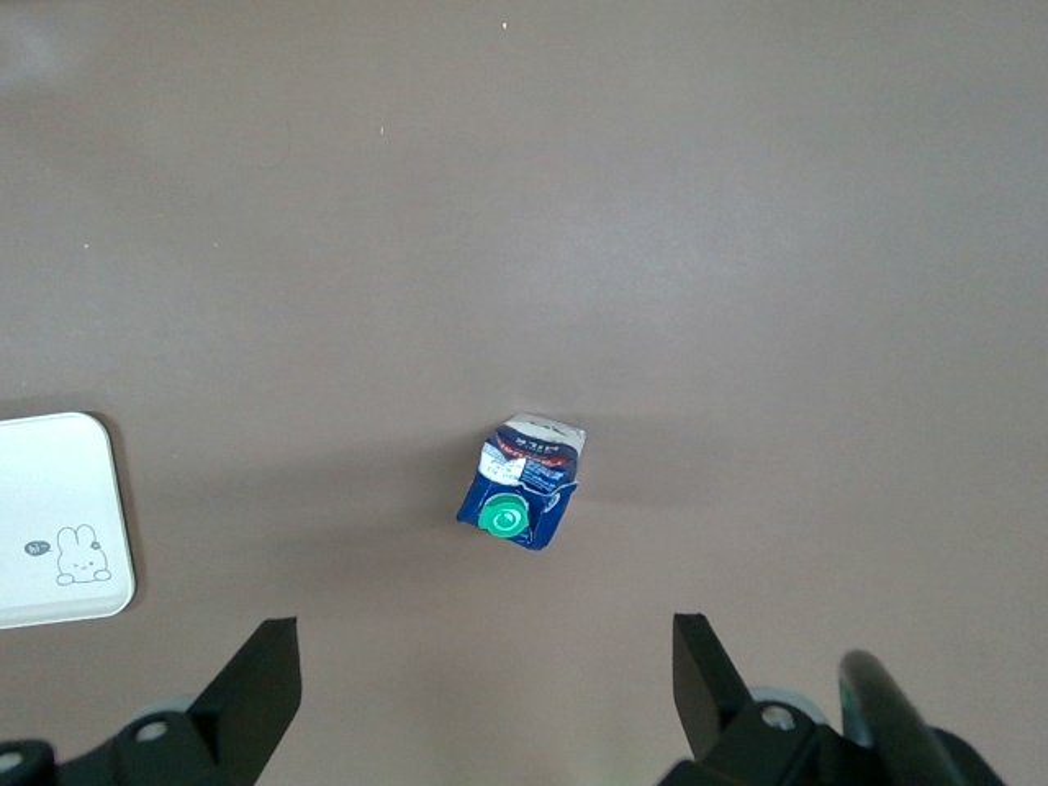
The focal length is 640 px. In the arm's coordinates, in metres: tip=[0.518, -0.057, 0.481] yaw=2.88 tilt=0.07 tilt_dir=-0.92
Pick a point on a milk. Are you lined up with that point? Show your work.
Milk: pixel (524, 493)
Where the gripper would land: (537, 421)
Error right in the image ≈ -0.006 m
Error up in the image ≈ -0.036 m
Image right, in the arm's axes = (cos(yaw), sin(yaw)) = (cos(2.88), sin(2.88)) = (-0.966, 0.259)
Image up, in the arm's axes = (-sin(yaw), cos(yaw)) = (-0.259, -0.966)
Move = error right × image right + error up × image up = -0.006 × (-0.966, 0.259) + (-0.036) × (-0.259, -0.966) = (0.015, 0.033) m
New position = tip + move = (0.518, -0.057) + (0.015, 0.033) = (0.533, -0.024) m
Length of the move = √(0.015² + 0.033²) = 0.036 m
Lined up (within 0.02 m)? 0.036 ≥ 0.02, so no
